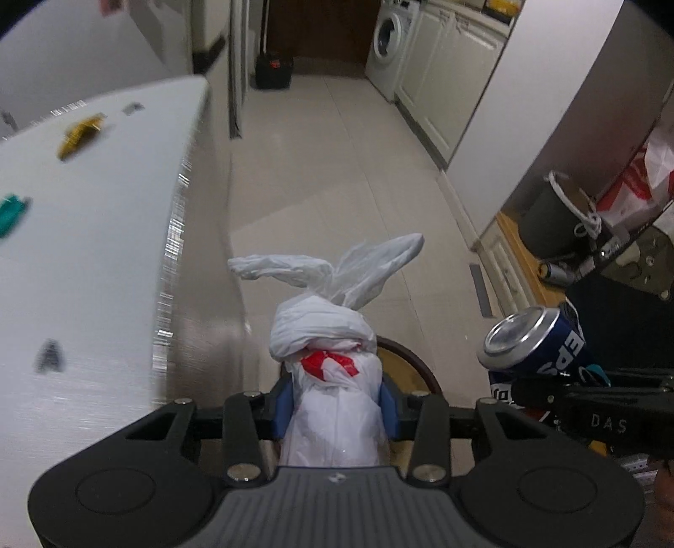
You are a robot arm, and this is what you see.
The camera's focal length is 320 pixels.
Measure the white bag at (333, 380) to point (571, 264), straight line. Answer: about 120.7 centimetres
Which object has the greater depth, point (594, 240) or the white bag at (333, 380)? Answer: point (594, 240)
Looking at this photo, would you say point (375, 56) is nearer to the camera than point (571, 264)? Write 1 for yes and 0 for no. Answer: 0
Give me the range from the camera to point (266, 198). Answer: about 123.5 centimetres
Can you tell how far point (435, 321) is from the camera? Answer: about 108.5 centimetres
Of the two, point (481, 175) and point (277, 49), which one is farther back? Answer: point (277, 49)
So how far is point (594, 240) from point (266, 198)? Answer: about 129.7 centimetres
